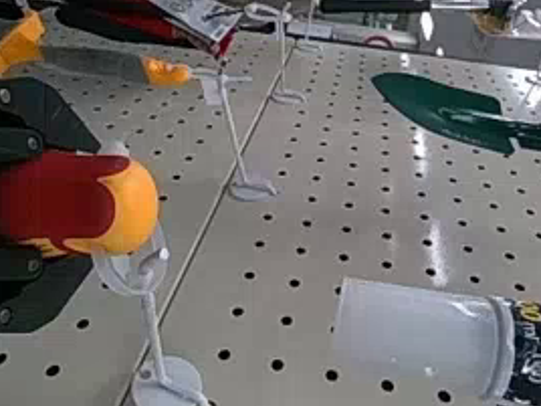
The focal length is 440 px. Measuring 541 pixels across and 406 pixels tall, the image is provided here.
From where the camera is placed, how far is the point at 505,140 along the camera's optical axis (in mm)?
265

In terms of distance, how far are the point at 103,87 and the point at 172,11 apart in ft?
0.398

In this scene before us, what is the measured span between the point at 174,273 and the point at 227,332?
5.5 cm

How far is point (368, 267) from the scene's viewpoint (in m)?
0.286

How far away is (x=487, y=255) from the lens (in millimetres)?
300

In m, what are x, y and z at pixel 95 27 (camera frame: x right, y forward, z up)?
(-0.161, 0.407, 0.162)

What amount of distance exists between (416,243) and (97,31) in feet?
1.112

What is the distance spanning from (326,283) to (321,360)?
0.054 m

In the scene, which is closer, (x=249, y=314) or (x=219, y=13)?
(x=249, y=314)

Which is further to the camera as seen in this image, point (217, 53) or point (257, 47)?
point (257, 47)

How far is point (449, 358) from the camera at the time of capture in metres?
0.132

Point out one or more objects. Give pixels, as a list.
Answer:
- white hook (158, 338)

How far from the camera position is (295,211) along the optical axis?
32.8cm

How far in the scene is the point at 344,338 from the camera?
0.139 m

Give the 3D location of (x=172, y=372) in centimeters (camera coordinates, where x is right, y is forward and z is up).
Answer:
(-4.8, 21.9, -8.4)

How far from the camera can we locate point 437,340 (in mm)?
133

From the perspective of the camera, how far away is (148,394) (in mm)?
210

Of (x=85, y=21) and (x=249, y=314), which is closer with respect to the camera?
(x=249, y=314)
